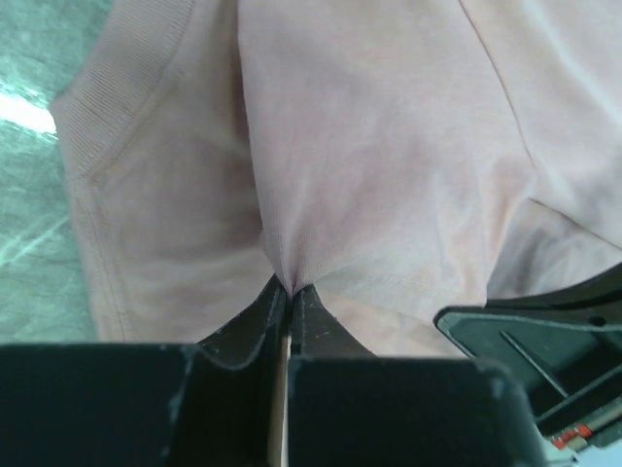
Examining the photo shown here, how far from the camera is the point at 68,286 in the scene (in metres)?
0.166

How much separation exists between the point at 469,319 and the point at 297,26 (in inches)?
6.73

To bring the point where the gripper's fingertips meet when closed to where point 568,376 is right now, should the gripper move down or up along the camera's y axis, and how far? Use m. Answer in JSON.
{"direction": "down", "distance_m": 0.059}

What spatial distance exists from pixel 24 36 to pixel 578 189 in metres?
0.323

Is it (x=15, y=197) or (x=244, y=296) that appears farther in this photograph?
(x=244, y=296)

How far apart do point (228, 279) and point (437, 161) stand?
12.6 cm

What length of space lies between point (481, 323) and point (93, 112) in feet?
0.690

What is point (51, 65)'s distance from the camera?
125 mm

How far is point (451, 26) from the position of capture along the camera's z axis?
170 mm

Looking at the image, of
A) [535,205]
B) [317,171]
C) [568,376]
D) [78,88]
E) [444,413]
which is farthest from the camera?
[535,205]

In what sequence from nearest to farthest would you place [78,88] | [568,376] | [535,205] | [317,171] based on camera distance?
[78,88] → [317,171] → [568,376] → [535,205]

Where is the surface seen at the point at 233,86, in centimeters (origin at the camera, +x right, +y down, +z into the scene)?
(-3.0, -5.9, 14.9)

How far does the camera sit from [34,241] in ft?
0.495

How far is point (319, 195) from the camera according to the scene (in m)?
0.166

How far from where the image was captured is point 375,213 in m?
0.189

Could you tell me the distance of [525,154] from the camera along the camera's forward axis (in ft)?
0.750

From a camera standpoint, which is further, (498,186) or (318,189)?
(498,186)

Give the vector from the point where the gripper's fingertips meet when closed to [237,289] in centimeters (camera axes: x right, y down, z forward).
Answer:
(-3.2, 1.1, 5.3)

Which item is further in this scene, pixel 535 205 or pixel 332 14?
pixel 535 205

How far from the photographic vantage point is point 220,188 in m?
0.170

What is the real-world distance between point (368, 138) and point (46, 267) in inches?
5.94

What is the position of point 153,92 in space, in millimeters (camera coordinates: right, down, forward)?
(-58, -53, 141)

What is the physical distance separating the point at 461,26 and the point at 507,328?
0.511 ft

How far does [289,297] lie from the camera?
0.375ft

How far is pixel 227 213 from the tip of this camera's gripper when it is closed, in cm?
5.1

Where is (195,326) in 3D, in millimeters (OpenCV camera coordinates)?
(-61, 49, 204)

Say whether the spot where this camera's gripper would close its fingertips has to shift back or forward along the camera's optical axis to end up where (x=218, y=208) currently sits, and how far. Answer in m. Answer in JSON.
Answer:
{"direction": "forward", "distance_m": 0.025}
